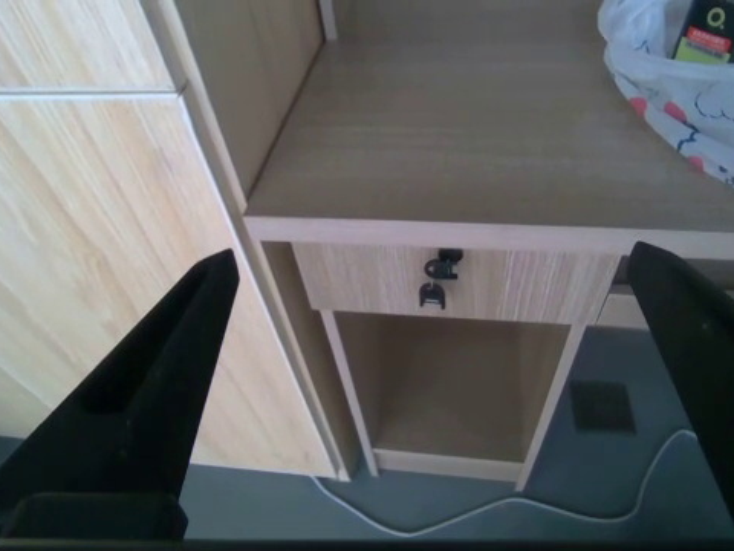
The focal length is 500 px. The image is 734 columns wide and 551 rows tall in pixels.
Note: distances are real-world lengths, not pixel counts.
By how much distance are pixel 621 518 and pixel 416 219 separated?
75.7cm

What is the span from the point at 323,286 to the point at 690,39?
15.80 inches

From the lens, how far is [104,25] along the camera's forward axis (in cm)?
29.9

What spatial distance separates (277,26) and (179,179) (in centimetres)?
17.9

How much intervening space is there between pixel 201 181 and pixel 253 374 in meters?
0.291

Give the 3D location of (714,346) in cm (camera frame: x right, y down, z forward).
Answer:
(6.6, 1.4, 9.2)

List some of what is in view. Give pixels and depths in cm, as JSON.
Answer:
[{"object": "drawer", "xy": [522, 283], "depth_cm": 43.4}]

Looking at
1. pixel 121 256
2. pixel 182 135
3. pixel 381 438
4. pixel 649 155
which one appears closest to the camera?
pixel 182 135

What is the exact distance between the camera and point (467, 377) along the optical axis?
890 mm

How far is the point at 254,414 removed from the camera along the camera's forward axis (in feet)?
2.251

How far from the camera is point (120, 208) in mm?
415

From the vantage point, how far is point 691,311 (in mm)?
100

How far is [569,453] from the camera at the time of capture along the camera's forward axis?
901 millimetres

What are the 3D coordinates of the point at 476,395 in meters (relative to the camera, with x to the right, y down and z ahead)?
(0.193, 0.212, 0.867)

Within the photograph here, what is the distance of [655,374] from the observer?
98.0 cm

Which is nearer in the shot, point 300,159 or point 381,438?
point 300,159

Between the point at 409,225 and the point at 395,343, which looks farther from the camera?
the point at 395,343

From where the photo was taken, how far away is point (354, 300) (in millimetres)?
482
